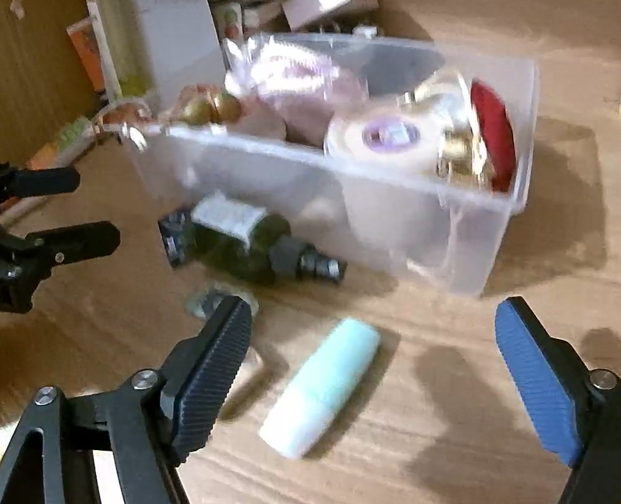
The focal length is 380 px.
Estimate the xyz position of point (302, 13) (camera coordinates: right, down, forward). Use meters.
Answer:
(-0.015, -0.225, 0.311)

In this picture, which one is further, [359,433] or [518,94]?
[518,94]

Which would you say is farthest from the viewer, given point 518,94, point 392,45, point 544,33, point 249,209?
point 544,33

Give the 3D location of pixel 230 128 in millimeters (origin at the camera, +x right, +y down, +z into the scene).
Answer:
(-48, -69, 208)

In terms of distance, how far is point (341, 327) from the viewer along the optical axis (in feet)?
0.583

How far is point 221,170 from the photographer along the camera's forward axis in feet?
0.693

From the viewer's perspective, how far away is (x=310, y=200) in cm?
19.0

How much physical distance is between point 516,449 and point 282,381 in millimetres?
111

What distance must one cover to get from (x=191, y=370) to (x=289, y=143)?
195 mm

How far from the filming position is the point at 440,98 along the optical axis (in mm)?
175

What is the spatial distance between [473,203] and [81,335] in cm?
24.0

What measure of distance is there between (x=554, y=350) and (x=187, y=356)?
0.087 m

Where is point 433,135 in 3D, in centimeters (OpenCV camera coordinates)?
(5.9, -5.7, 17.1)

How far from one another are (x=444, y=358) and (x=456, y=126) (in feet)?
0.353

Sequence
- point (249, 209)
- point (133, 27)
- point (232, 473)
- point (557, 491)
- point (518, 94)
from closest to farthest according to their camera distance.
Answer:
1. point (557, 491)
2. point (232, 473)
3. point (249, 209)
4. point (518, 94)
5. point (133, 27)

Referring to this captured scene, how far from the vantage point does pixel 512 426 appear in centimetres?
13.7

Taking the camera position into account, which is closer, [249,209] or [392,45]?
[249,209]

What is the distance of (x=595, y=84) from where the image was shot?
11.08 inches

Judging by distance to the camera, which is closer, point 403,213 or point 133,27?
point 403,213

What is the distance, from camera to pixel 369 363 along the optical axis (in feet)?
0.553

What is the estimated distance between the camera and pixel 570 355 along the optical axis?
72 millimetres

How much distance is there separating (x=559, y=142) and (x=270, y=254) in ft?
0.816

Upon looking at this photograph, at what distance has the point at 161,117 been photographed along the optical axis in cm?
21.9
